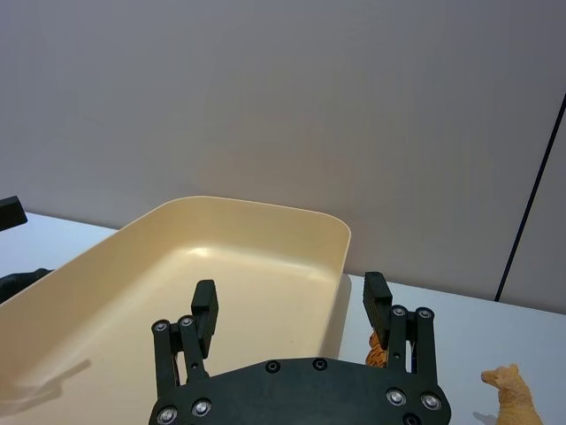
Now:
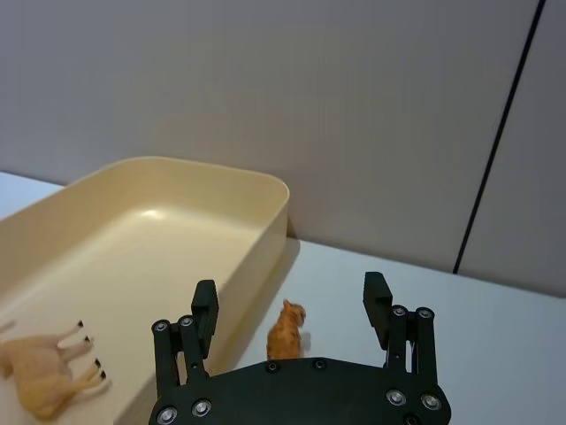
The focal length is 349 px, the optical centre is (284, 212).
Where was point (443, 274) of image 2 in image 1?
[485, 301]
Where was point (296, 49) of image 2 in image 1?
[361, 101]
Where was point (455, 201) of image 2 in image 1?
[499, 235]
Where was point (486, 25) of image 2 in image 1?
[529, 87]
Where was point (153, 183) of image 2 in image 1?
[202, 222]
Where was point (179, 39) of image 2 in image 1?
[247, 89]
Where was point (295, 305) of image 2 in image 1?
hidden
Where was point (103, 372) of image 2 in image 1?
hidden
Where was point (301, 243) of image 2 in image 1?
[351, 276]
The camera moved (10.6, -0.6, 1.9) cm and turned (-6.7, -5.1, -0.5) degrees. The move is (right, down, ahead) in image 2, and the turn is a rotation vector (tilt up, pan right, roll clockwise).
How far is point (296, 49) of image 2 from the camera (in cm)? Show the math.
Match in image 1: (361, 101)
Lens distortion: small
Without the rotation = (361, 101) rotated by (6.7, 5.1, 0.5) degrees = (400, 51)
Parallax in x = 400 - 296 = 104 px
Pixels from centre = 400 - 284 = 116 px
Depth = (focal length * move right - pixels from centre * move ahead) / parallax = (349 * 10.6 - 116 * 1.9) / 104 = (3699.4 - 220.4) / 104 = 3479 / 104 = 33.5 cm
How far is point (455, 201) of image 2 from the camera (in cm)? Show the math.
Match in image 1: (499, 235)
Lens distortion: small
Without the rotation = (499, 235) rotated by (6.7, 5.1, 0.5) degrees = (544, 196)
Parallax in x = 544 - 455 = 89 px
Pixels from centre = 544 - 284 = 260 px
Depth = (focal length * move right - pixels from centre * move ahead) / parallax = (349 * 10.6 - 260 * 1.9) / 89 = (3699.4 - 494) / 89 = 3205.4 / 89 = 36.0 cm
